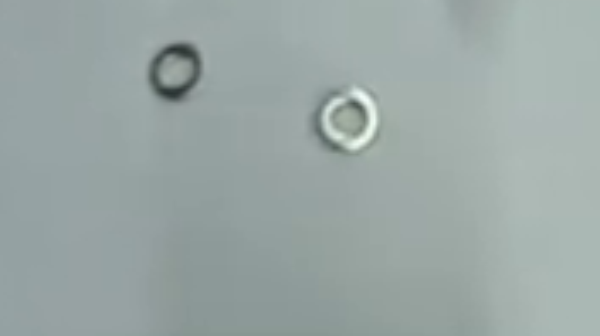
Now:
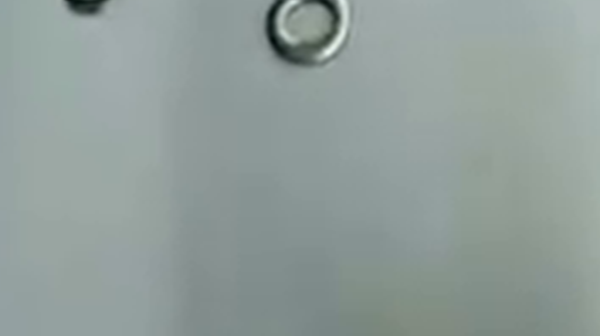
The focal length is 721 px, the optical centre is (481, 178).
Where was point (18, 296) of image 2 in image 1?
[111, 320]
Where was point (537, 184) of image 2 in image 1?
[511, 247]
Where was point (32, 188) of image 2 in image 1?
[123, 236]
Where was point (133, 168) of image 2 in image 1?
[210, 224]
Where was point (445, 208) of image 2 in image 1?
[446, 262]
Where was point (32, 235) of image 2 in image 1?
[124, 273]
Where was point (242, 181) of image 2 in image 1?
[296, 238]
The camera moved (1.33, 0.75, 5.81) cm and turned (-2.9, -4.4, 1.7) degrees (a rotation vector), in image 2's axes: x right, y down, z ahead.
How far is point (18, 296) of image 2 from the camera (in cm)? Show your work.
Match in image 1: (111, 320)
Lens distortion: too large to triangulate
Estimated depth ≈ 13.6 cm
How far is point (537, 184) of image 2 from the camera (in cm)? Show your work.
Match in image 1: (511, 247)
Lens distortion: small
Without the rotation = (511, 247) rotated by (2.9, 4.4, -1.7) degrees = (568, 209)
Disparity in x = 568 - 537 = 31 px
Pixels from centre = 568 - 481 = 87 px
Depth = (focal length · move right - pixels from centre · move ahead) / disparity = (721 · 1.33 - 87 · 5.81) / 31 = (958.93 - 505.47) / 31 = 453.46 / 31 = 14.6 cm
